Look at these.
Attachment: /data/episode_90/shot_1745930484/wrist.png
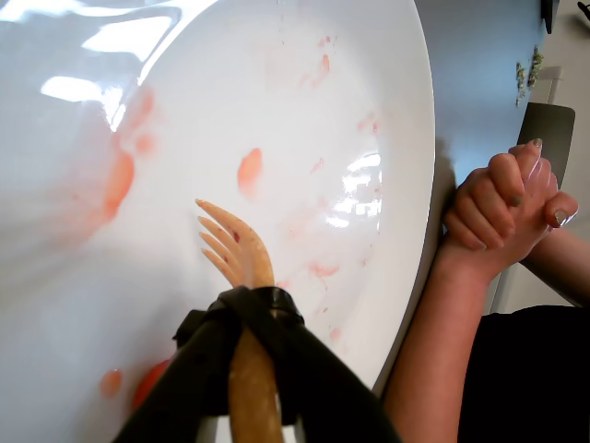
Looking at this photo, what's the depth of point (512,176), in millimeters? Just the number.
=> 359
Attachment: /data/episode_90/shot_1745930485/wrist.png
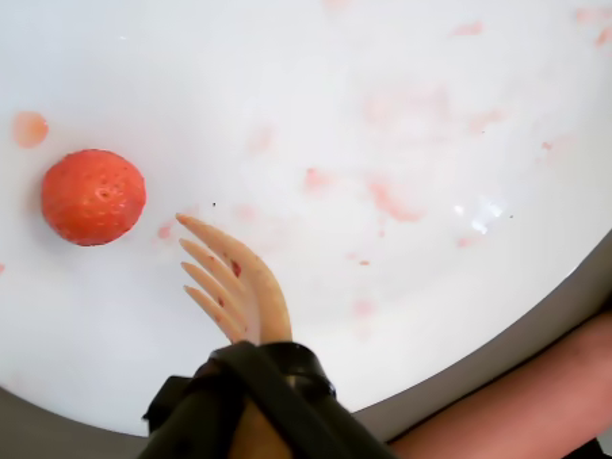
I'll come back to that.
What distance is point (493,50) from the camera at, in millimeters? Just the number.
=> 214
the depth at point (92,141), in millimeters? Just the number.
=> 166
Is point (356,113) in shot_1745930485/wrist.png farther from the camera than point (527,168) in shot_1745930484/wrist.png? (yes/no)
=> No
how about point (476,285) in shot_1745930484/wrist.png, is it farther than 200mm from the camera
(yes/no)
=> Yes
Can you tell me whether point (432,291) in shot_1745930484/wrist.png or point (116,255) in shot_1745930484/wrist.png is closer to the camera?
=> point (116,255) in shot_1745930484/wrist.png
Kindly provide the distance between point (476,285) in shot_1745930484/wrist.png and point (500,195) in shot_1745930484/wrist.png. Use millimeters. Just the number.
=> 77
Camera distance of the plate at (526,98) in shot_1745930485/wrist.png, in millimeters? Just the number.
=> 232
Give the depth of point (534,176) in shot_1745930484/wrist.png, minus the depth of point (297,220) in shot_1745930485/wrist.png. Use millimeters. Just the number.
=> 155
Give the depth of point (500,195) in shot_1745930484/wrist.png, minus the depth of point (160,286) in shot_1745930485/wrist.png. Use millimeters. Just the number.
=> 174
